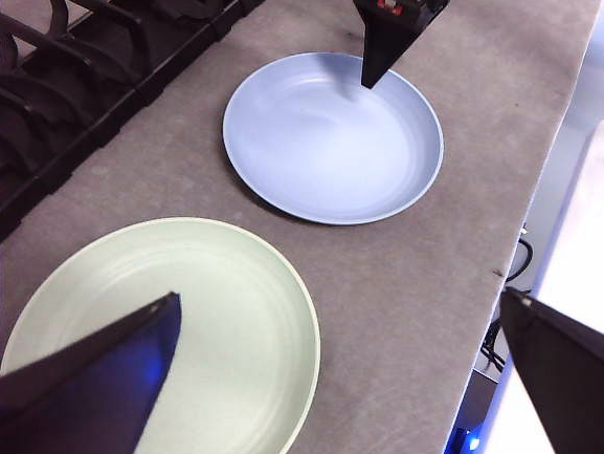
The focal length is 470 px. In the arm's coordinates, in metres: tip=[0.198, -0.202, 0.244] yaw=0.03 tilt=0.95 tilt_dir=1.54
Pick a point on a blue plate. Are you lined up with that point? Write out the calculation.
Blue plate: pixel (337, 151)
Where the gripper would land if lowered straight down: (315, 451)
Error right in the picture ≈ 0.014 m
Error up in the picture ≈ 0.252 m
Picture right, in the arm's axes = (cos(yaw), sin(yaw)) = (cos(0.03), sin(0.03)) = (1.000, 0.030)
Picture up, in the arm's axes = (-sin(yaw), cos(yaw)) = (-0.030, 1.000)
Move = error right × picture right + error up × picture up = 0.014 × (1.000, 0.030) + 0.252 × (-0.030, 1.000) = (0.006, 0.252) m
New position = tip + move = (0.198, -0.202) + (0.006, 0.252) = (0.204, 0.050) m
Length of the move = √(0.006² + 0.252²) = 0.252 m
Lined up (within 0.02 m)? 0.252 ≥ 0.02, so no
